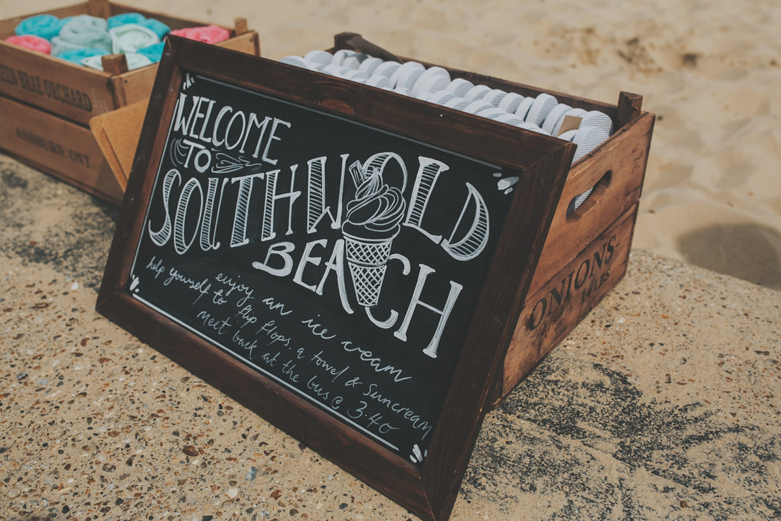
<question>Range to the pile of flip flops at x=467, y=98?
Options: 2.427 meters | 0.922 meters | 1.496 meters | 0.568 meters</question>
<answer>0.922 meters</answer>
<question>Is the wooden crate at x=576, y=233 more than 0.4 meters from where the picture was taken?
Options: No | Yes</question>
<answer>Yes</answer>
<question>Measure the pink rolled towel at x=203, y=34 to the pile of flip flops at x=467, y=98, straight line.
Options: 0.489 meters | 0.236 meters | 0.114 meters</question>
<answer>0.489 meters</answer>
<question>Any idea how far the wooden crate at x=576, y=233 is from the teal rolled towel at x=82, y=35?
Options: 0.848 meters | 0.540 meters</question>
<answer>0.848 meters</answer>
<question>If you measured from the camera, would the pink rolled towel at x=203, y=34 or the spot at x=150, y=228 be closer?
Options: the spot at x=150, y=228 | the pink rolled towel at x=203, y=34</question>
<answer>the spot at x=150, y=228</answer>
